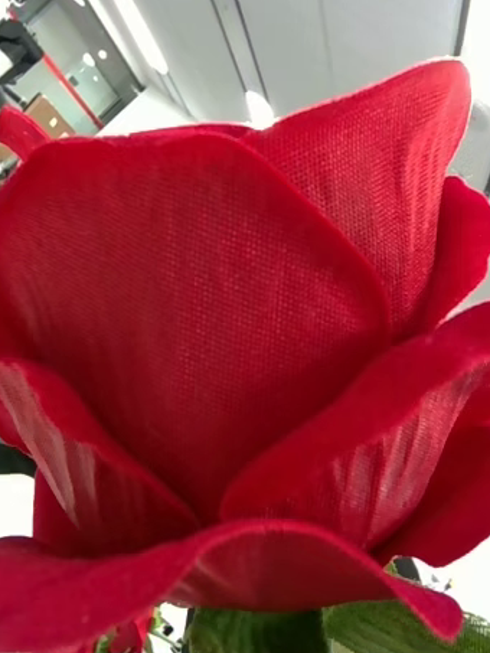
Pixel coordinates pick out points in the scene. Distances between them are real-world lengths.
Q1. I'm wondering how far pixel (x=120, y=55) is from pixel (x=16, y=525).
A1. About 627.9 centimeters

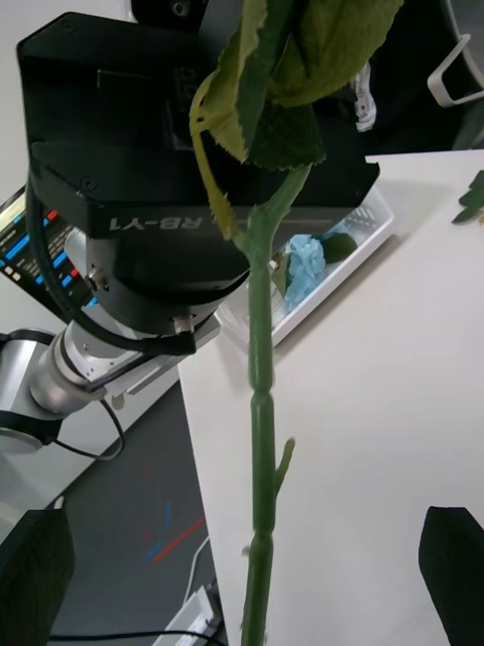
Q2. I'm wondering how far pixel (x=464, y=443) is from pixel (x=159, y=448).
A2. About 219.1 centimeters

